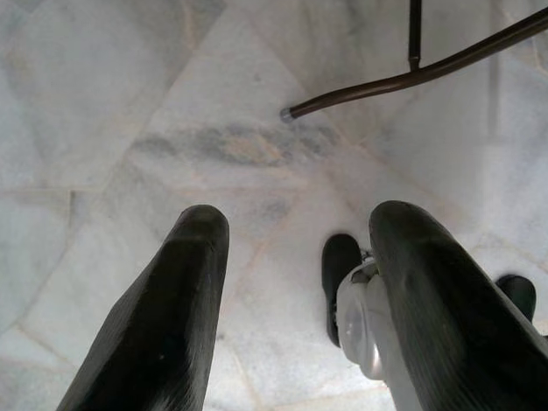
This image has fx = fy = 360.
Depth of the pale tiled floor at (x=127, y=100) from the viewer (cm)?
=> Roughly 68.0 cm.
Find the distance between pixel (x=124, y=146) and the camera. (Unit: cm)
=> Roughly 67.6 cm.
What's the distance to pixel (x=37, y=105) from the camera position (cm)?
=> Roughly 69.2 cm.
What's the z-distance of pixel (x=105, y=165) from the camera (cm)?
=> Roughly 67.6 cm.
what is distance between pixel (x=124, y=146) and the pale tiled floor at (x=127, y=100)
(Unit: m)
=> Roughly 0.089 m.
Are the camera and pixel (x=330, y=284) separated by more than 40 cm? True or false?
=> True.
